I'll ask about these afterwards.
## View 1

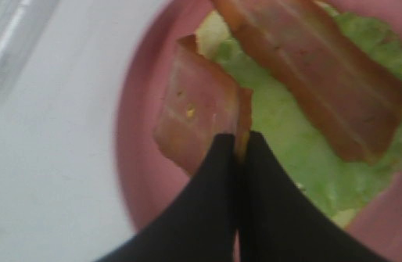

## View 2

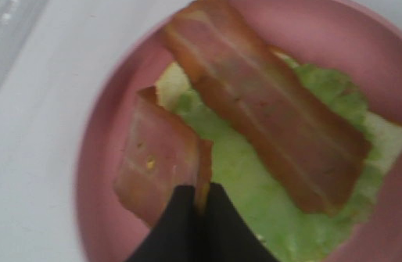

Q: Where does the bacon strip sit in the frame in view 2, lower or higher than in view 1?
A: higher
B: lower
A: B
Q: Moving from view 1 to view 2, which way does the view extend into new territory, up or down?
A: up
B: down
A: A
